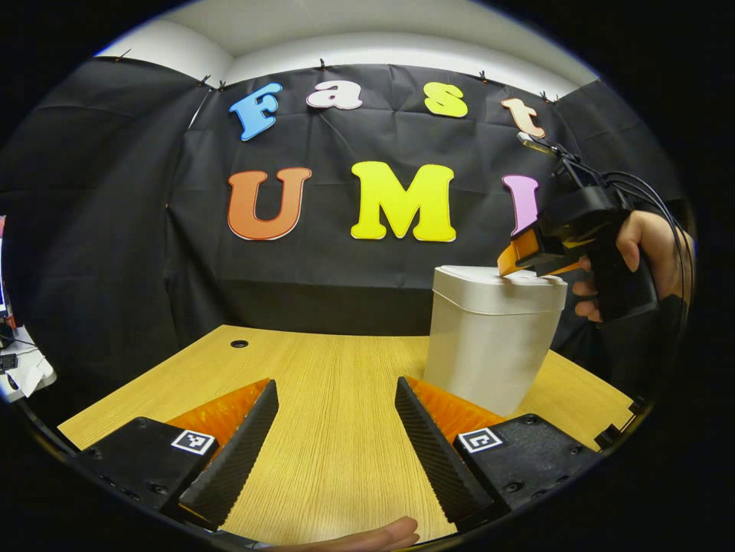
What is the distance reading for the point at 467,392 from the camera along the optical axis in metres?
0.298

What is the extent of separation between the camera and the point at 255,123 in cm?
67.3

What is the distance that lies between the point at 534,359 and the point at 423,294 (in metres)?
0.466

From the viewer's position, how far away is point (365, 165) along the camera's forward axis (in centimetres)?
73.2

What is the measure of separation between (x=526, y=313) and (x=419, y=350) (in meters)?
0.419

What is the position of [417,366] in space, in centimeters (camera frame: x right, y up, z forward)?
(12.5, -24.5, 54.4)

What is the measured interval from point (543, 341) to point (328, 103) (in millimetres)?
1020

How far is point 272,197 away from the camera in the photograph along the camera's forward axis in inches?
27.86

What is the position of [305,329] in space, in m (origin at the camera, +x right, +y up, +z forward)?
(-0.196, -0.192, 0.740)

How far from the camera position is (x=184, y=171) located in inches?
24.77

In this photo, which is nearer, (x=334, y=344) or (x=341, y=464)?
(x=341, y=464)

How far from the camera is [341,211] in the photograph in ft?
2.427

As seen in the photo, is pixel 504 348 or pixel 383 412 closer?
pixel 504 348

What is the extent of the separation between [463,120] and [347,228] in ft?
2.213

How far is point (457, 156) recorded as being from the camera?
2.378 feet

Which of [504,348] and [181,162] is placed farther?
[181,162]

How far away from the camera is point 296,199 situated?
2.365ft

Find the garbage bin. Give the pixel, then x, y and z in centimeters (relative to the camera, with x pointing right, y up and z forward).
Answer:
(492,338), at (16.7, -9.0, 28.3)
